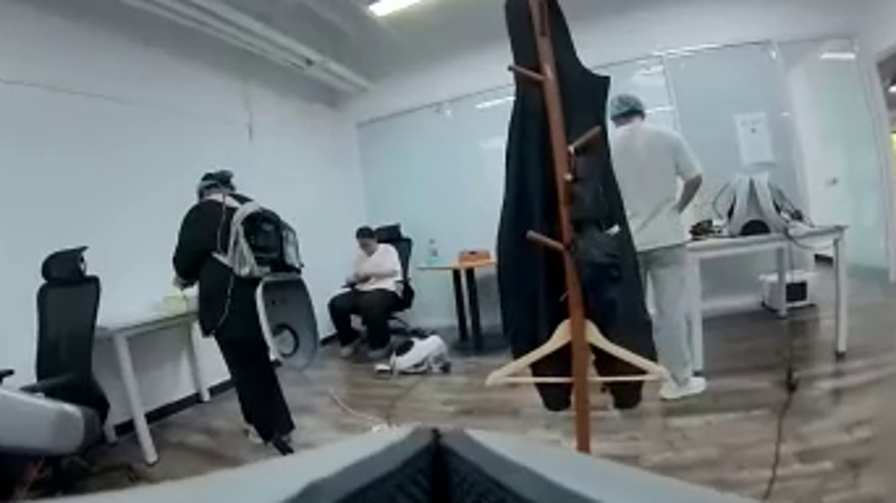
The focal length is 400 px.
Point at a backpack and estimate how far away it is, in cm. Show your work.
Pixel: (260, 244)
Edges: (228, 230), (303, 268)
Apparent size = sqrt((303 - 228)^2 + (268 - 230)^2) = 84 px
Actual size: about 40.9 cm
Depth = focal length * actual size / apparent size = 400 * 40.9 / 84 = 194.8 cm
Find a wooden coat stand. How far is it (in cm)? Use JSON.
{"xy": [582, 331], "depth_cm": 86.4}
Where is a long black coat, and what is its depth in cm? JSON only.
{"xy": [530, 271], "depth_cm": 96.5}
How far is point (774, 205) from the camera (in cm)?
187.2
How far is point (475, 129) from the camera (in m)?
4.010
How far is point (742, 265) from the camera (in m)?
3.059
